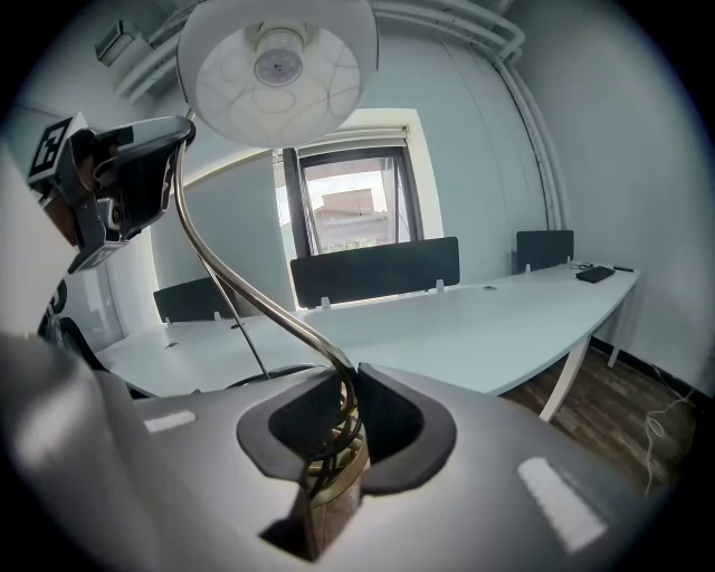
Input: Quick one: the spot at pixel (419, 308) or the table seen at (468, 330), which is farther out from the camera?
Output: the spot at pixel (419, 308)
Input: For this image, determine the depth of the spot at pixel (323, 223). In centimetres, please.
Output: 122.7 cm
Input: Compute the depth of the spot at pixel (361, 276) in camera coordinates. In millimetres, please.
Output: 741 mm
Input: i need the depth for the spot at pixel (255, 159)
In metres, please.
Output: 0.790 m
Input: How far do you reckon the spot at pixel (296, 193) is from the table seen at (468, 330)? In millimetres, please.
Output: 1086 mm
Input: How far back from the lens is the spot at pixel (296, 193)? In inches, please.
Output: 36.5 in
